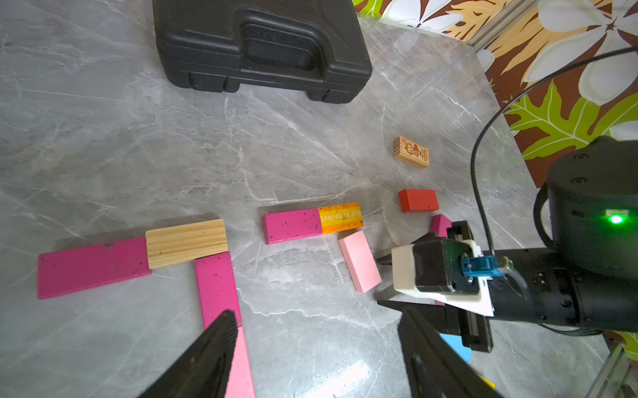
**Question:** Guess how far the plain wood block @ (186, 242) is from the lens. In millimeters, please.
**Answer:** Roughly 190 millimetres

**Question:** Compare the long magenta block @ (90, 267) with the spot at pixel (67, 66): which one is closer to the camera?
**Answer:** The long magenta block @ (90, 267)

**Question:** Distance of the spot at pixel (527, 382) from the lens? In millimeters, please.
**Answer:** Roughly 331 millimetres

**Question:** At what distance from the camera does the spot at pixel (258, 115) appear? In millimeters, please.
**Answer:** Roughly 269 millimetres

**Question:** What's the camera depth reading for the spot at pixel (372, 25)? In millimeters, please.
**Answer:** Roughly 420 millimetres

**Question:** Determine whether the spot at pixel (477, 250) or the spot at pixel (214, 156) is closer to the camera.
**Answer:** The spot at pixel (477, 250)

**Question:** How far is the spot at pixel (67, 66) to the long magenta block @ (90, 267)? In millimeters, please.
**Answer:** Roughly 176 millimetres

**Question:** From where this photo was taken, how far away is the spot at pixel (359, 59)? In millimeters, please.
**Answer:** Roughly 273 millimetres

